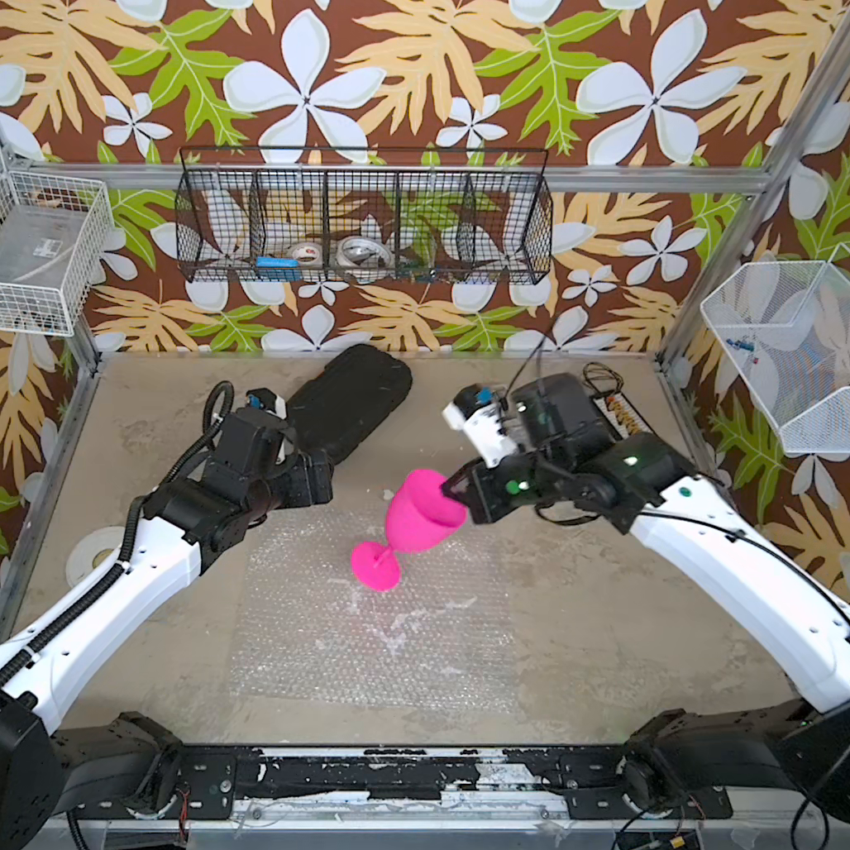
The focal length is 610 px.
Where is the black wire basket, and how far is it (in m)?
(370, 216), 1.014 m
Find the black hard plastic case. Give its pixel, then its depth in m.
(358, 384), 1.103 m
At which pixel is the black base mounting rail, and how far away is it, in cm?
(589, 783), 75.8 cm
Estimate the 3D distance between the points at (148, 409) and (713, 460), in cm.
106.9
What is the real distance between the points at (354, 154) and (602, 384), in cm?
63.0
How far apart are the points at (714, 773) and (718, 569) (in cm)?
25.5
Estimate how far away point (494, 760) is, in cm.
78.6
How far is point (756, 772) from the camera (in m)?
0.530
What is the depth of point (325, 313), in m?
1.195
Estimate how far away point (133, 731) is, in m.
0.647
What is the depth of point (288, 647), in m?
0.862
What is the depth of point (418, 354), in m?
1.274
